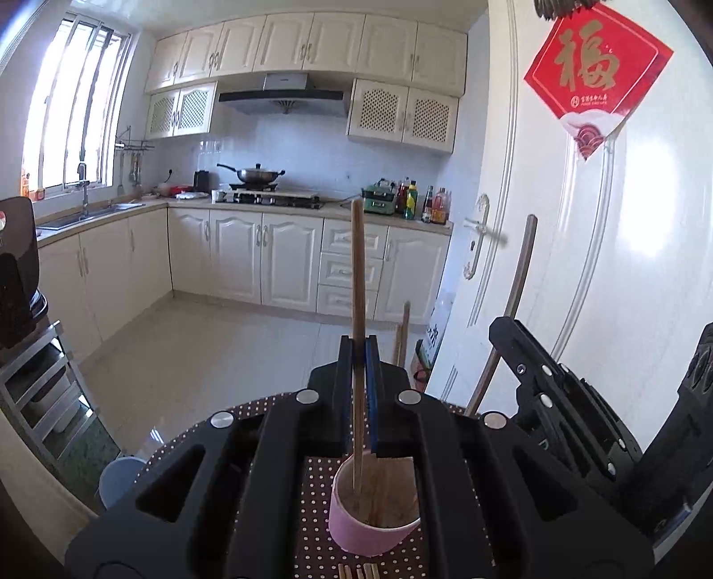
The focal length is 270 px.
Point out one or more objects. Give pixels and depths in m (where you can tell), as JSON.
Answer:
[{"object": "metal rack", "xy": [40, 392]}, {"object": "pink cup", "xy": [372, 521]}, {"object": "wooden chopstick", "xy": [358, 275]}, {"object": "white door", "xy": [579, 231], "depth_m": 0.365}, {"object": "brown polka-dot tablecloth", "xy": [312, 512]}, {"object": "dark appliance", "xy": [16, 267]}]

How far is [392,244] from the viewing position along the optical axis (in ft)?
5.498

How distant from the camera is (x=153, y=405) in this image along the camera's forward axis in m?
0.901

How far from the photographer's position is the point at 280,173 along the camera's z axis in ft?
5.981

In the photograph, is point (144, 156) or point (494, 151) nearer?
point (494, 151)

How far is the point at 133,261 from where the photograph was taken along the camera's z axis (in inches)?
50.65

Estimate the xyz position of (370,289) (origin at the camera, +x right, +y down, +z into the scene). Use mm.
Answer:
(74, 84, 1782)

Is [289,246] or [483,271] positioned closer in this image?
[483,271]

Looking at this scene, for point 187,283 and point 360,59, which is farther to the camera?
point 187,283

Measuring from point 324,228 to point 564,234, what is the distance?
138.7 cm

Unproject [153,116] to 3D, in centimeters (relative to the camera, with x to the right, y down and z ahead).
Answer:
(-171.3, -133.1, 153.9)

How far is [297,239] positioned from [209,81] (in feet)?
4.738

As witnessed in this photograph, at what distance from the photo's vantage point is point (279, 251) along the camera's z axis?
5.559 feet

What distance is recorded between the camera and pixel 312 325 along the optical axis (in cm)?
182.9

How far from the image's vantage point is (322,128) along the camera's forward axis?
187.5 centimetres

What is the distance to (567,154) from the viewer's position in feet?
1.241

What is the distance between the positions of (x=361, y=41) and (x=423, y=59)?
42.4 centimetres

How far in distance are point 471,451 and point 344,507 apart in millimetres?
152
